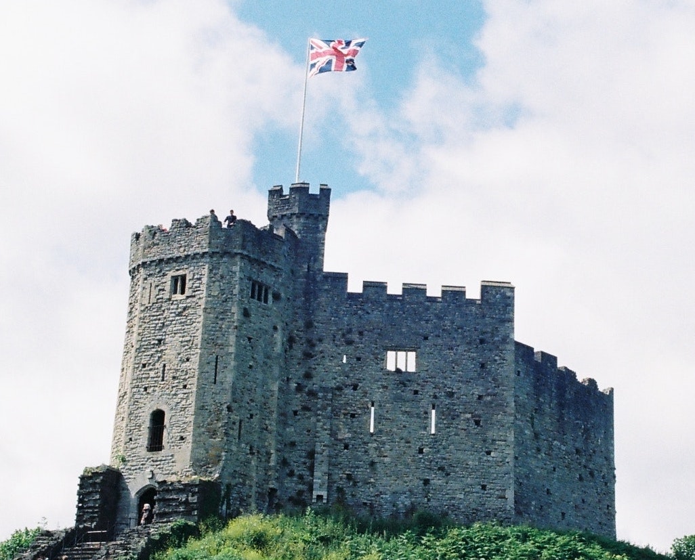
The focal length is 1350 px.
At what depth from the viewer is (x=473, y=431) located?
46344mm

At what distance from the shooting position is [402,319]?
47.3m

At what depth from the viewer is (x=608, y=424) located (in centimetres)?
5262

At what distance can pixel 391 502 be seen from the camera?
45.3 meters

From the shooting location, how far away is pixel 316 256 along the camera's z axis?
4769 cm

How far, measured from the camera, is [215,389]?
43156 millimetres

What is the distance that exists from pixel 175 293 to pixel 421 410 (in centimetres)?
936

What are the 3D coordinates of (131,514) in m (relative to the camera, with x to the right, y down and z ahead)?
(-6.84, 7.45, 42.69)

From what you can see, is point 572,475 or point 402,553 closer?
point 402,553

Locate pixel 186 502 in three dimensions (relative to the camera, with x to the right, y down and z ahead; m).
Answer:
(-4.87, 6.75, 40.78)

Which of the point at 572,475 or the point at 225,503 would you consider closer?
the point at 225,503

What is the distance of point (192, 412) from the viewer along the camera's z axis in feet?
141

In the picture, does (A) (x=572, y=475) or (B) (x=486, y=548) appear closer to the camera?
(B) (x=486, y=548)

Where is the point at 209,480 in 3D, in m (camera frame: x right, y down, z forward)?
(-4.27, 6.20, 41.66)

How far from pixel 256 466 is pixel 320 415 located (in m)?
3.27

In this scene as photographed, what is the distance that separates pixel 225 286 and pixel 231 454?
5639mm

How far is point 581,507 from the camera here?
4994 cm

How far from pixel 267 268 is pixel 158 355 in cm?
476

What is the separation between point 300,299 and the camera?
4697cm

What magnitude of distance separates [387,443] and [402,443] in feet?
1.77

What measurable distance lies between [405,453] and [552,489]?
6.27 metres
